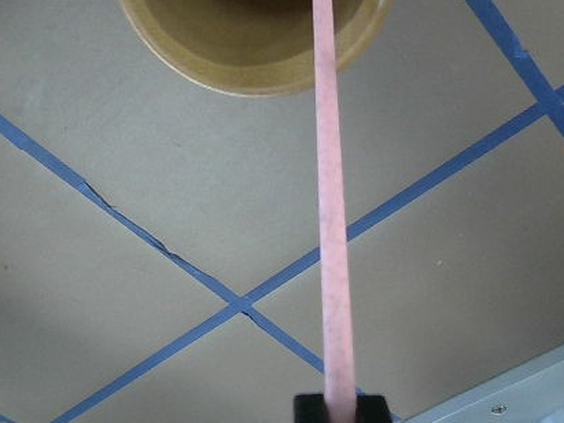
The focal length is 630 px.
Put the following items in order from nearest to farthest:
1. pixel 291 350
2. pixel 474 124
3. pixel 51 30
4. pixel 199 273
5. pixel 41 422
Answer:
pixel 51 30 < pixel 474 124 < pixel 199 273 < pixel 291 350 < pixel 41 422

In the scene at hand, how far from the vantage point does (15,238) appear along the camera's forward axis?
1.358 feet

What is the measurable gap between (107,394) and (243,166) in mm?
251

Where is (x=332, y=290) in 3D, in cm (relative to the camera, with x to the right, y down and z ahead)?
(1.3, 2.0, 16.0)

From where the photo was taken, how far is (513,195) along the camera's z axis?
1.268 ft

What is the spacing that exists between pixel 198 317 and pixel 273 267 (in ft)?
0.24

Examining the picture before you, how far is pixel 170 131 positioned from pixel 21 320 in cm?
20.2

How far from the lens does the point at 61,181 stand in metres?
0.39

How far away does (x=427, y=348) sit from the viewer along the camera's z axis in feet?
1.56

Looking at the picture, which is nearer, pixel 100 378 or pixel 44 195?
pixel 44 195

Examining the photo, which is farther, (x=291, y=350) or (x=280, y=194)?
(x=291, y=350)

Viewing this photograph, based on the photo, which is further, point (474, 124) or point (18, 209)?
point (18, 209)

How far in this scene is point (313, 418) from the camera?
0.472 feet

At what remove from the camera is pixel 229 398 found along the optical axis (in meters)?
0.52

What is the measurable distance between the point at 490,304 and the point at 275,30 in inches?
11.35

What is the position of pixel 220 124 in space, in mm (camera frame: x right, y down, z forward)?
(-35, -49, 359)

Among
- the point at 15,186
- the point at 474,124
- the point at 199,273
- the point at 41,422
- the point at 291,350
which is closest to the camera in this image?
the point at 474,124

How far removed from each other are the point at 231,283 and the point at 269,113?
5.34 inches

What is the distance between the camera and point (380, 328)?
18.22 inches

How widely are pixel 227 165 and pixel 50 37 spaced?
0.385 feet

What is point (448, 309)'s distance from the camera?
449 mm

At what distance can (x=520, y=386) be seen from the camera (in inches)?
19.16

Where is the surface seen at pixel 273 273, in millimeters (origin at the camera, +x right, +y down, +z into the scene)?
(-6, 42, 431)
